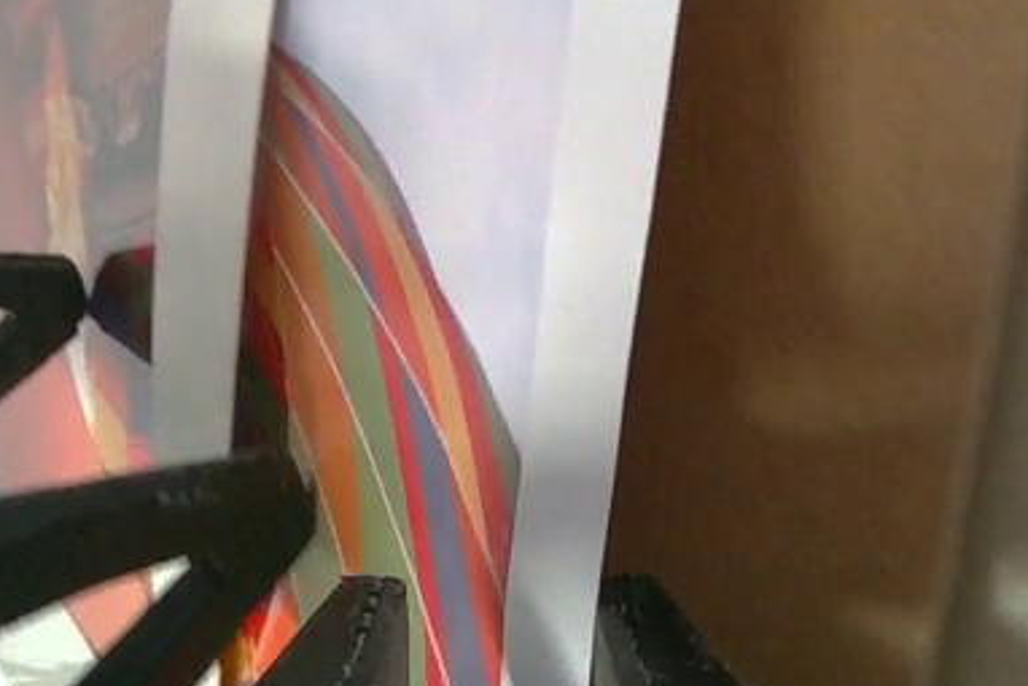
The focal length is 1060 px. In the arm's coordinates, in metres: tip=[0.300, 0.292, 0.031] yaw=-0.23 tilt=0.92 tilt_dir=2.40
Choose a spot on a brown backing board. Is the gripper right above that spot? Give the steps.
Brown backing board: at (870, 165)
Spot straight below the gripper: (582, 604)
Gap right in the picture ~ 0.026 m
Gap up in the picture ~ 0.042 m
Picture right, in the arm's axes = (cos(yaw), sin(yaw)) = (cos(-0.23), sin(-0.23)) = (0.974, -0.228)
Picture up, in the arm's axes = (-sin(yaw), cos(yaw)) = (0.228, 0.974)
Move = gap right * picture right + gap up * picture up = 0.026 * (0.974, -0.228) + 0.042 * (0.228, 0.974) = (0.035, 0.035) m
New position = tip + move = (0.300, 0.292) + (0.035, 0.035) = (0.335, 0.327) m
Distance to move = sqrt(0.035**2 + 0.035**2) = 0.049 m
Lined up (within 0.02 m)? 0.049 >= 0.02, so no
